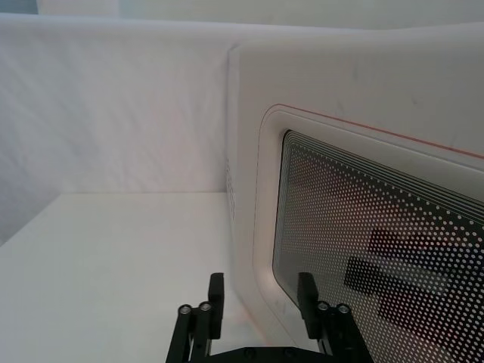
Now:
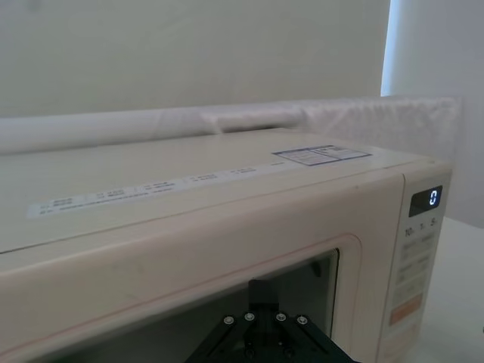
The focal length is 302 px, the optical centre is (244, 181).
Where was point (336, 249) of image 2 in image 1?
out of view
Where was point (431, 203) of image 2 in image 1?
out of view
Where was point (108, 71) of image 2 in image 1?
out of view
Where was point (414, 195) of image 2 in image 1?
out of view
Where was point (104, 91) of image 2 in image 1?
[306, 14]
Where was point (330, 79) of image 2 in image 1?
out of view
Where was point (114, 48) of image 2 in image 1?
out of view
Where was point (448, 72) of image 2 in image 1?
out of view
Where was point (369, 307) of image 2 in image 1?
out of view
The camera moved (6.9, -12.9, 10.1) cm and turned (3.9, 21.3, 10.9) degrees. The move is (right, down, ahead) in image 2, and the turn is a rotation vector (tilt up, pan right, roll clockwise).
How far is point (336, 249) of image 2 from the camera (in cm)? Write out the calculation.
In image 1: out of view, so can't triangulate
Depth ≈ 24.1 cm
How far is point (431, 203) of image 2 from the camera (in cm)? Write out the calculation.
In image 1: out of view, so can't triangulate
Depth ≈ 29.8 cm
